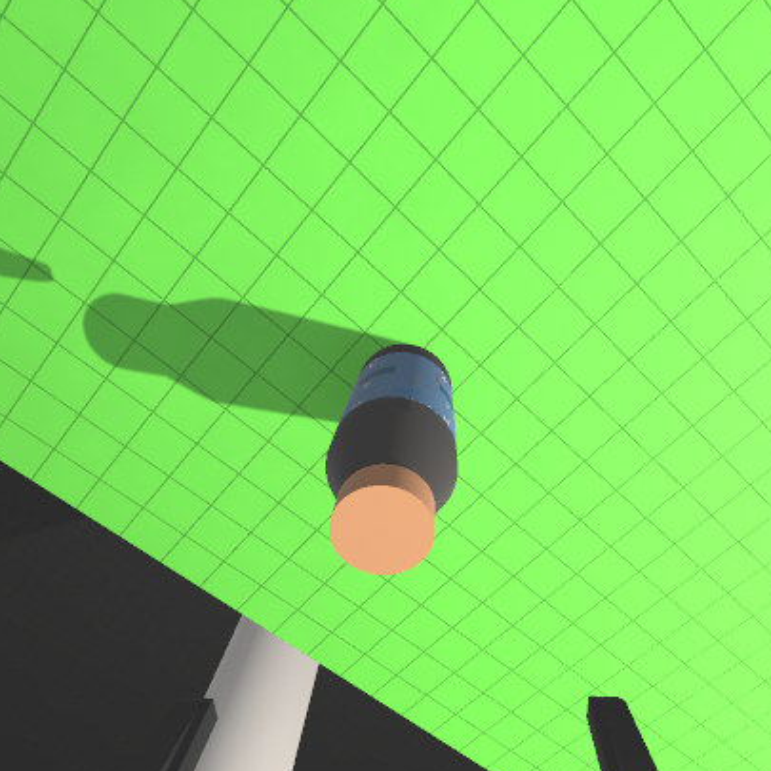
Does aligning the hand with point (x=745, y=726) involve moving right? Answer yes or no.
yes

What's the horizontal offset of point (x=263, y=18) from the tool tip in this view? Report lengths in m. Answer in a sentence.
Lining my fingers up with point (x=263, y=18) takes a sideways move of 0.062 m left.

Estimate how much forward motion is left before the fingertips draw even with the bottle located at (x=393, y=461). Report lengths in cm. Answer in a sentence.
Ignoring sideways offset, the bottle located at (x=393, y=461) is ahead of the fingertips along the approach axis by 7.8 cm.

